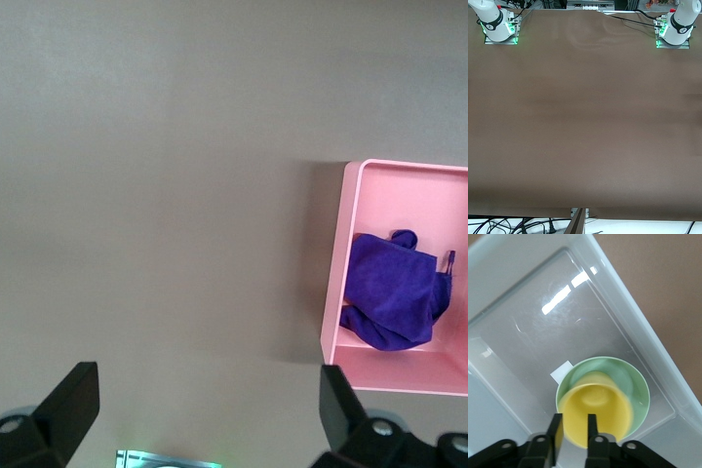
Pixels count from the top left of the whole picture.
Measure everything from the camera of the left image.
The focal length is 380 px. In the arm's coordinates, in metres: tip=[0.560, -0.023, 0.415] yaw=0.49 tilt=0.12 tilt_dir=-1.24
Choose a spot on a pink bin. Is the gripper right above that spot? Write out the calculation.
Pink bin: at (339, 273)
Spot straight below the gripper: (233, 211)
Offset right in the picture ≈ 0.150 m
Offset up in the picture ≈ -0.080 m
Picture right, in the arm's axes = (cos(yaw), sin(yaw)) = (cos(0.49), sin(0.49)) = (0.882, 0.471)
Picture up, in the arm's axes = (-sin(yaw), cos(yaw)) = (-0.471, 0.882)
Move = offset right × picture right + offset up × picture up = 0.150 × (0.882, 0.471) + (-0.080) × (-0.471, 0.882) = (0.170, 0.000) m
New position = tip + move = (0.560, -0.023) + (0.170, 0.000) = (0.730, -0.023) m
Length of the move = √(0.170² + 0.000²) = 0.170 m
Lined up (within 0.02 m)? 0.170 ≥ 0.02, so no
